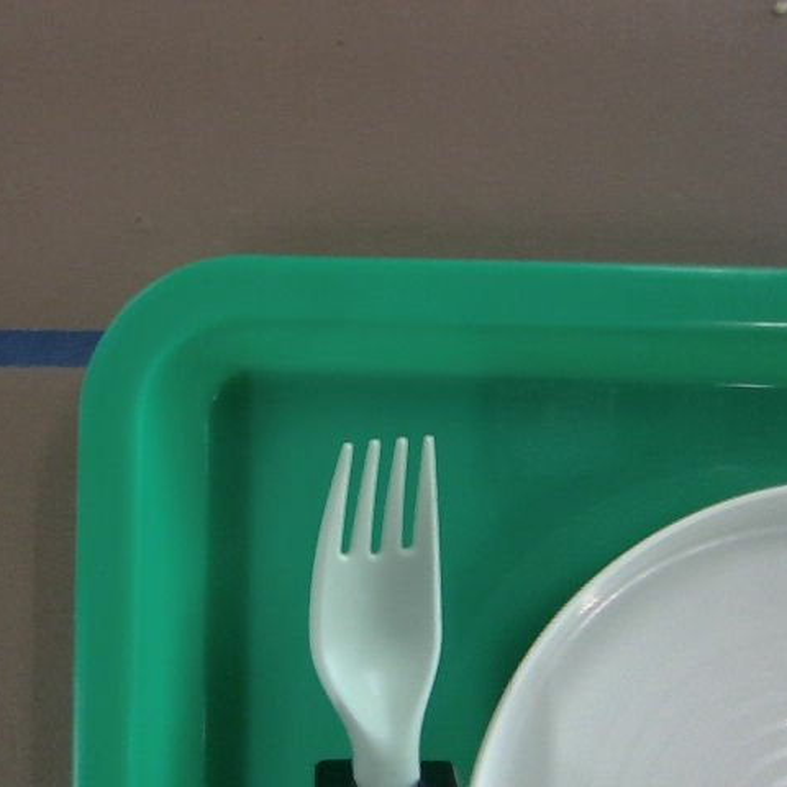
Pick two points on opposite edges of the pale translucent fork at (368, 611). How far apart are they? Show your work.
True size: about 2.7 cm
Opposite edges: (310, 611), (440, 611)
Apparent size = 440 - 310 = 130 px
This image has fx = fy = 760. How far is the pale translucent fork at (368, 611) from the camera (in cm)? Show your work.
Distance = focal length * true size / apparent size = 760 * 2.7 / 130 = 15.8 cm
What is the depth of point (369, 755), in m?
0.141
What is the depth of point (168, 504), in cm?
18.1
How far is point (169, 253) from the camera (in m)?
0.196
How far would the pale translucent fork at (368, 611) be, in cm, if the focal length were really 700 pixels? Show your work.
Distance = focal length * true size / apparent size = 700 * 2.7 / 130 = 14.5 cm
